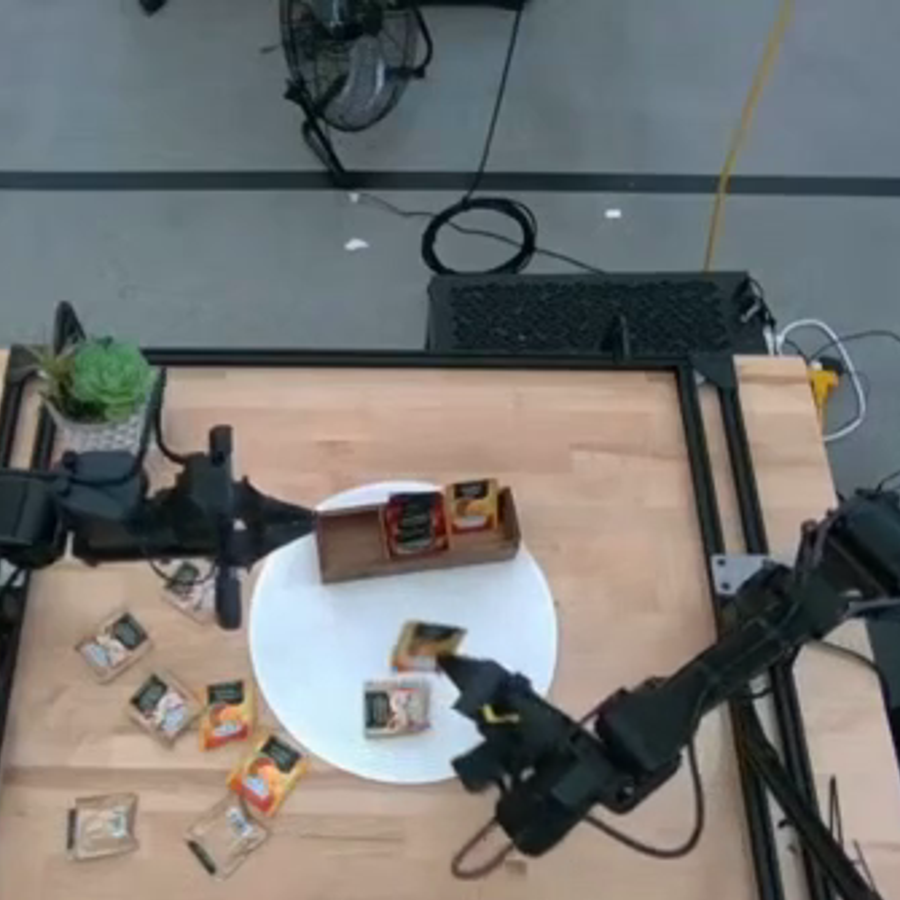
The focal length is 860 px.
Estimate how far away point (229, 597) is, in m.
0.71
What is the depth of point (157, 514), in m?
0.73
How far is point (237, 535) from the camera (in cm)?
74.4
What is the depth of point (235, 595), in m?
0.71
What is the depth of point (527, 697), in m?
0.80
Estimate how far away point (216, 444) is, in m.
0.77
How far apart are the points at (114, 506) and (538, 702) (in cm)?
42.7
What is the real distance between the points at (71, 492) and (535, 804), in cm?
44.8
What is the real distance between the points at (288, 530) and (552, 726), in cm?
29.9
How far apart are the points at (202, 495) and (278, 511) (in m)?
0.10
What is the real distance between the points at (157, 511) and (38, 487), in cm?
10.3
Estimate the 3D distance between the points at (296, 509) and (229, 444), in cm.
8.4
